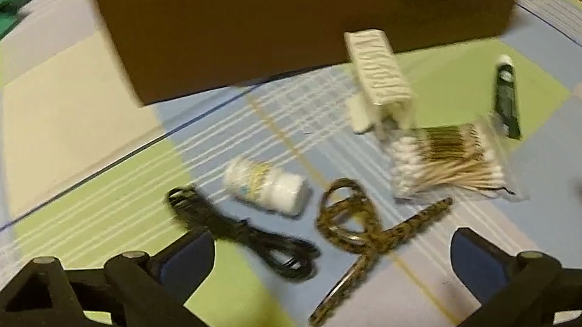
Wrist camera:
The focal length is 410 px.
Please estimate the real-world length of the white bottle, taking its longest visible dimension.
=> 5.2 cm
When you look at this picture and think about how far things are from the camera, which would you say is nearer, the tablecloth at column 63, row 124 or the leopard-spotted hair clip at column 369, row 233?
=> the leopard-spotted hair clip
In this image, is the white bottle narrower than 1 cm? Write 1 for yes and 0 for no.
=> 0
If you measured straight from the tablecloth to the box at column 307, row 1 with a ruler, what would you get?
=> 22.3 cm
What's the depth of the white bottle in this frame?
=> 23.6 cm
How far does the cream comb-like clip at column 378, row 76 lie from the point of view of this shot?
=> 26.3 cm
